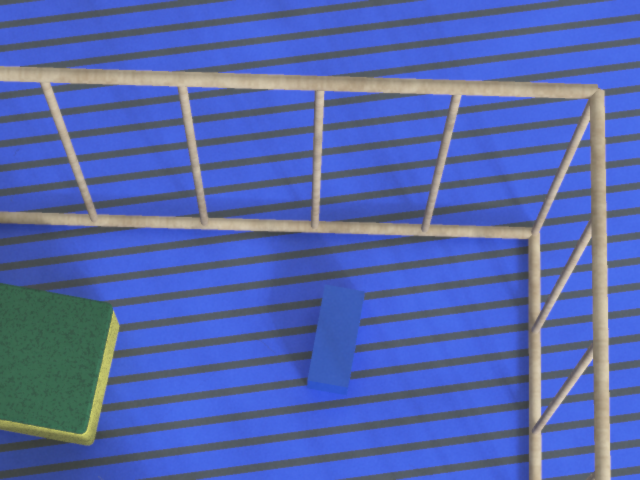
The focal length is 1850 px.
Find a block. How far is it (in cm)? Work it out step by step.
Pixel: (335, 339)
Edges: (326, 391), (344, 288)
Apparent span = sqrt((344 - 326)^2 + (391 - 288)^2) = 105 px
Physical span: about 4.6 cm
Distance from the camera = focal length * physical span / apparent span = 1850 * 4.6 / 105 = 81.0 cm
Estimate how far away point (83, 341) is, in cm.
79.4
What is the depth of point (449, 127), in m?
0.703
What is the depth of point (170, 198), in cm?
84.9
